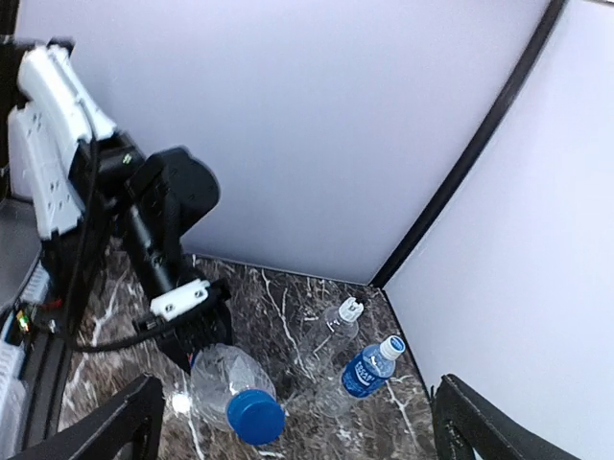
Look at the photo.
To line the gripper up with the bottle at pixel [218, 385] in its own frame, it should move 5 centimeters to the left and 9 centimeters down.
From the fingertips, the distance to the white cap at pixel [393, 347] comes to 38 centimeters.
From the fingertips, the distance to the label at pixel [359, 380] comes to 41 centimeters.
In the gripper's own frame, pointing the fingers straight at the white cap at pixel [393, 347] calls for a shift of 13 centimeters to the right and 24 centimeters down.
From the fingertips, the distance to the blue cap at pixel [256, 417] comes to 9 centimeters.
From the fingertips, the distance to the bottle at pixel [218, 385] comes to 13 centimeters.
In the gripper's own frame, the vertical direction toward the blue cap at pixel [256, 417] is down.
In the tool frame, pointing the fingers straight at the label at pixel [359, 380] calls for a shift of 9 centimeters to the right and 31 centimeters down.
